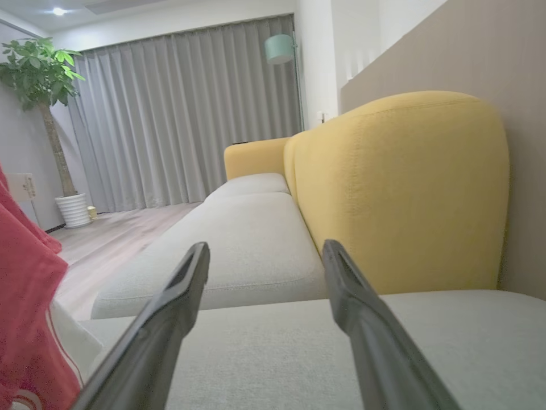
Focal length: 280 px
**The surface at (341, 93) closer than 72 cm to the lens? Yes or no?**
no

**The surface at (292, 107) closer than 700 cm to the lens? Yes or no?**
yes

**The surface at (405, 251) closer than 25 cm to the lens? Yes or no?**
no

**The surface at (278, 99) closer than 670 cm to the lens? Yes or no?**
yes

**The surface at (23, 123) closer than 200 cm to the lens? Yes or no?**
no

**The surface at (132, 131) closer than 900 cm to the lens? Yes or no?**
yes

